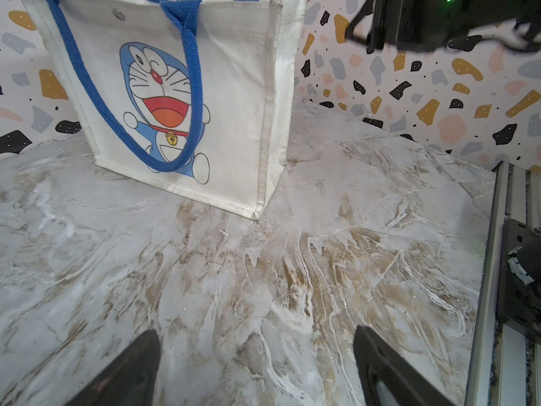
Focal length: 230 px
What translation, sideways and vertical only, points the jaws at the blue webbing strap? (in cm) Answer in a sentence.
Getting the TCP in line with the blue webbing strap takes 6.2 centimetres left and 14.0 centimetres up.
How far in the gripper's pointing direction does the canvas bag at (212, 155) lie beyond the fingertips? (in cm) Answer in a sentence.
Looking down the gripper's axis, the fingertips are behind the canvas bag by 24.3 centimetres.
sideways move needed to align with the canvas bag? (in cm) Answer in a sentence.
The left-right offset of the canvas bag with respect to the end effector is 6.3 centimetres left.
How far does the hand need to go straight ahead to be even with the blue webbing strap? (in cm) Answer in a sentence.
The along-axis distance from the fingertips to the blue webbing strap works out to 17.8 centimetres.
Identify whether the end effector should move up or down in the wrist image to point at the canvas bag. Answer in a sentence.
In the camera picture, the vertical way to aim at the canvas bag is up.
